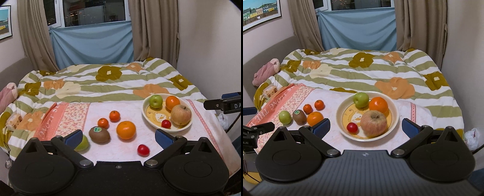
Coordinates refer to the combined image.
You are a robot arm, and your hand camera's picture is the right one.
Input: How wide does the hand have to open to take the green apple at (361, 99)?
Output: 55 millimeters
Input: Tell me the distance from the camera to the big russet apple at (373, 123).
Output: 269 millimeters
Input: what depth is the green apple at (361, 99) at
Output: 372 millimeters
